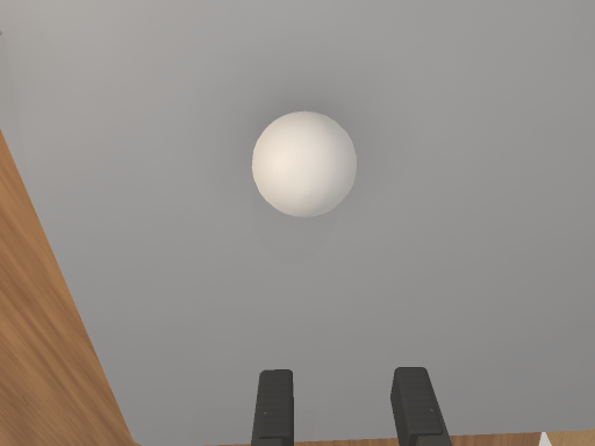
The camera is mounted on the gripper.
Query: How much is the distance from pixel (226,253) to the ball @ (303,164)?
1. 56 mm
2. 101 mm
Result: 2
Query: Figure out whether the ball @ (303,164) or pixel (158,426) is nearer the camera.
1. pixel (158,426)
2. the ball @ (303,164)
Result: 2
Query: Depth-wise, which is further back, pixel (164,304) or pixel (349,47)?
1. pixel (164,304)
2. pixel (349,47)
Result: 1
